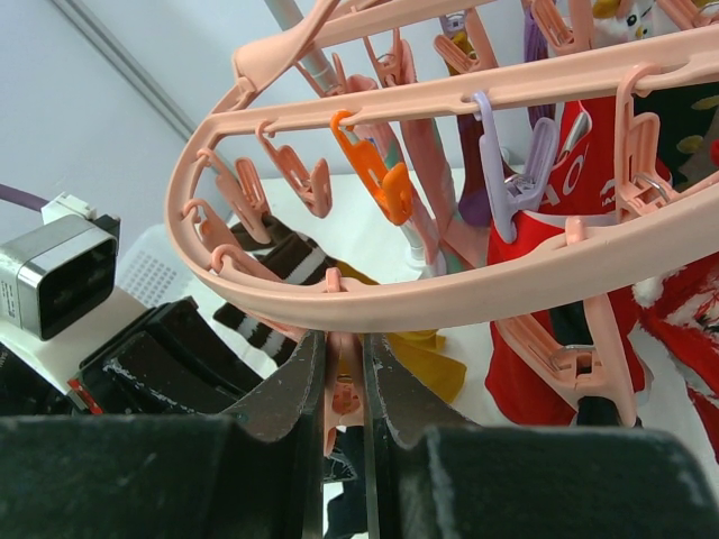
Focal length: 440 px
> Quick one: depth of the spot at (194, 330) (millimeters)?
Approximately 223 mm.
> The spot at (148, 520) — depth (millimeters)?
Around 31 mm.
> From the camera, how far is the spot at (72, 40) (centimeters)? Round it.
About 74 cm.
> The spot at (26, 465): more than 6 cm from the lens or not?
no
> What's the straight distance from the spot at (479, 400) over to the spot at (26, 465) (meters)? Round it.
Around 0.46 m.
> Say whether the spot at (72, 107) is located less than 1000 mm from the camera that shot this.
yes
